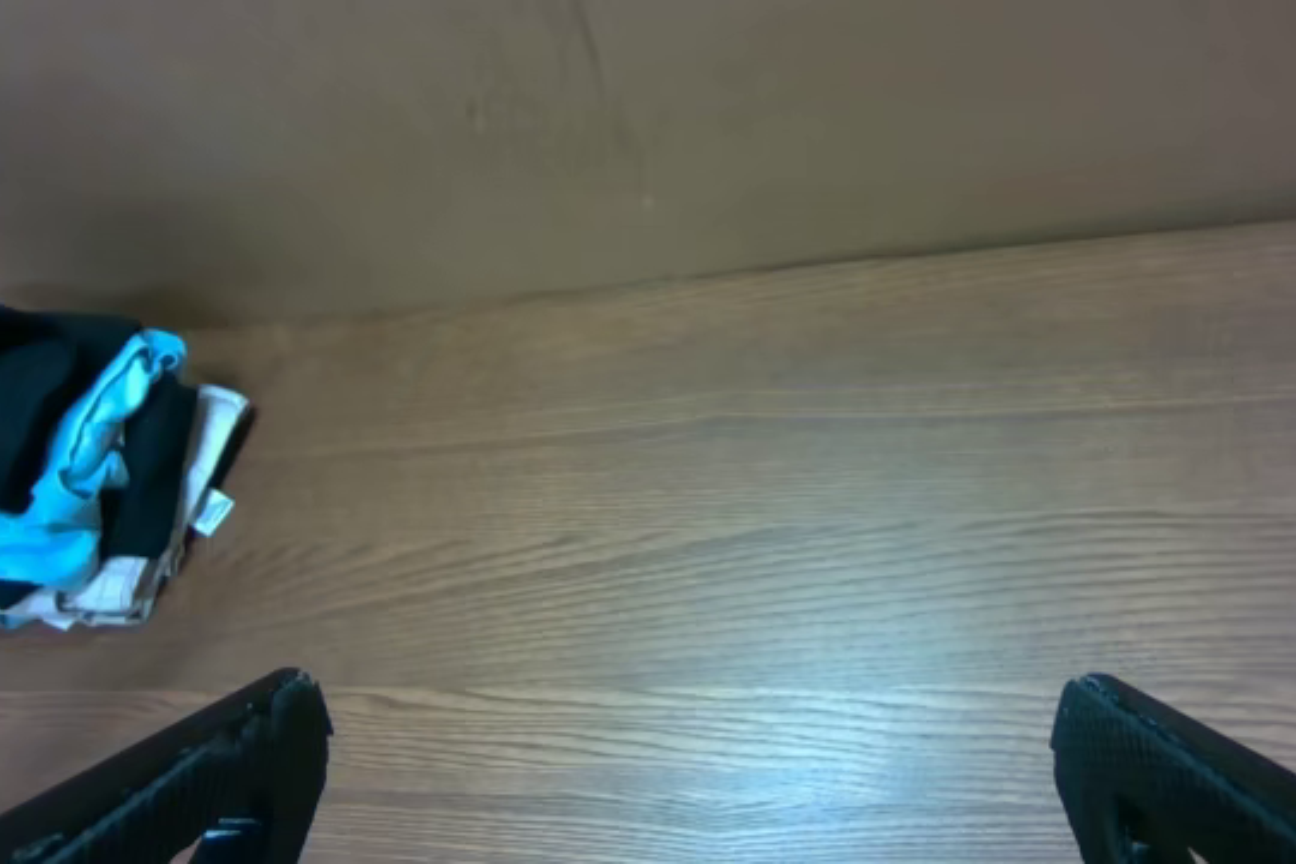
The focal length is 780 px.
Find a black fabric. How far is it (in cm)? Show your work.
Position in the image: (154, 452)
Edges: (130, 555), (165, 376)
Apparent span = √((165 − 130)² + (555 − 376)²) = 182 px
True span ≈ 15.5 cm
Distance from the camera = focal length × true span / apparent span = 780 × 15.5 / 182 = 66.4 cm
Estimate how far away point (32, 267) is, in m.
0.734
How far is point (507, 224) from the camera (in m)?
0.672
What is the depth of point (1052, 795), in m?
0.484
